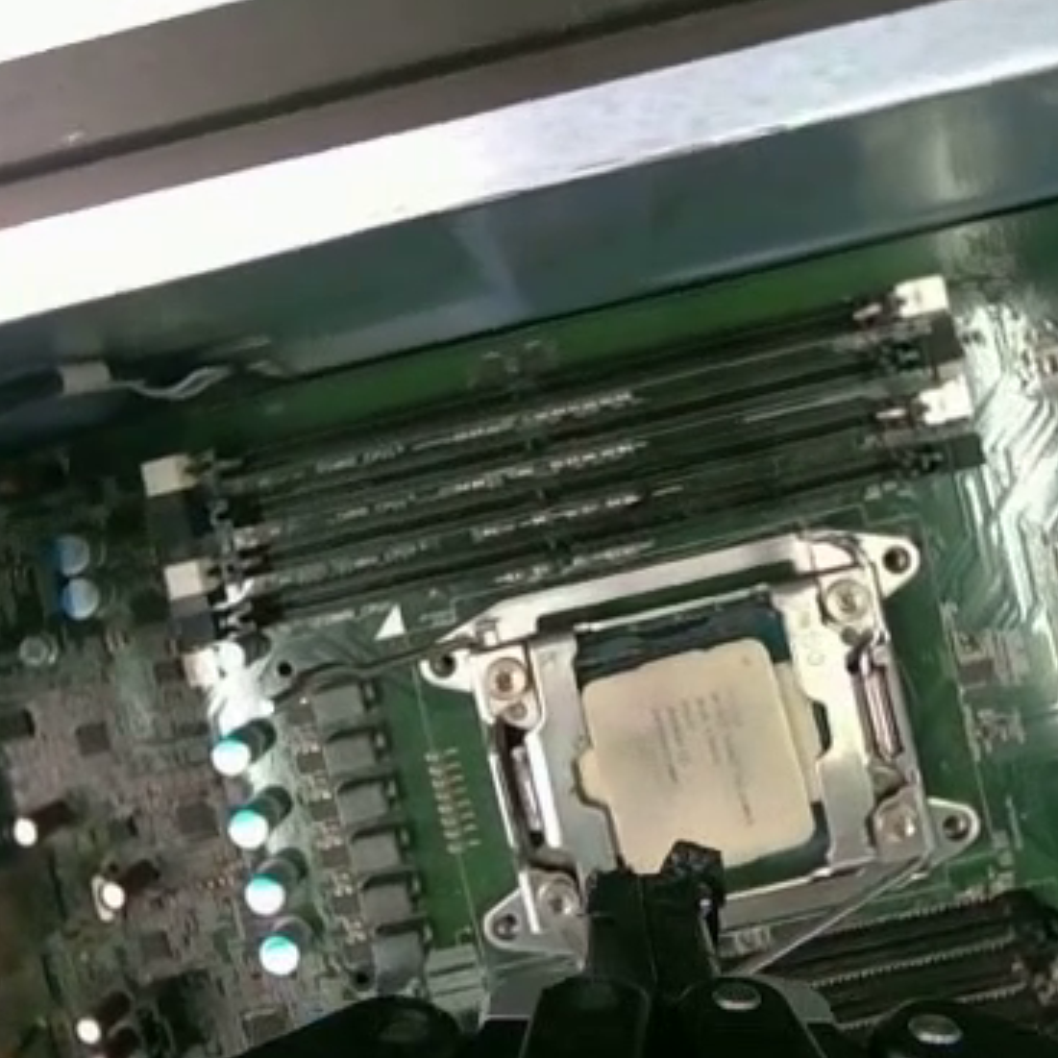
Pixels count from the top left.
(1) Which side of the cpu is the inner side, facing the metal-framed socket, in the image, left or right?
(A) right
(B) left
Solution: A
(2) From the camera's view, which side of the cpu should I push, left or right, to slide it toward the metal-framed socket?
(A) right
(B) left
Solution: B
